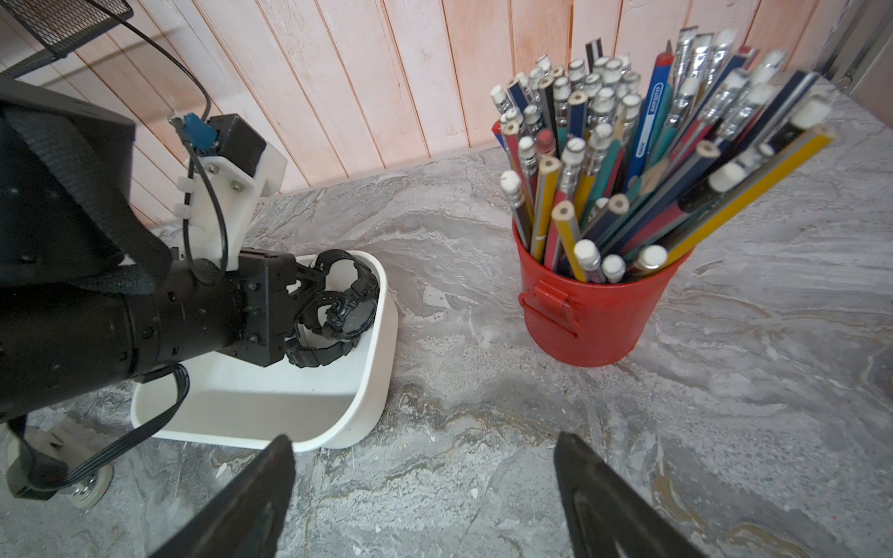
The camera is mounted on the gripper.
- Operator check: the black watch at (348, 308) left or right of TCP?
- Left
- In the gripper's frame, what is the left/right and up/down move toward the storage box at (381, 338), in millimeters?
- 40 mm to the left, 68 mm down
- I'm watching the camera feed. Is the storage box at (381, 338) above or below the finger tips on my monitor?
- Above
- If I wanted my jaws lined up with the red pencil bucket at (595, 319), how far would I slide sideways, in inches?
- 4.0 in to the right
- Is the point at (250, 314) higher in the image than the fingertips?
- Yes
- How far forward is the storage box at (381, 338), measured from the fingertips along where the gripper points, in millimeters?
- 142 mm
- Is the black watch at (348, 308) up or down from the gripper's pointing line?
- Down
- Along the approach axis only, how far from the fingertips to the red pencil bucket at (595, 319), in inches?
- 3.8 in
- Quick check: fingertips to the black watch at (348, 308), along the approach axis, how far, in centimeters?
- 17.2 cm
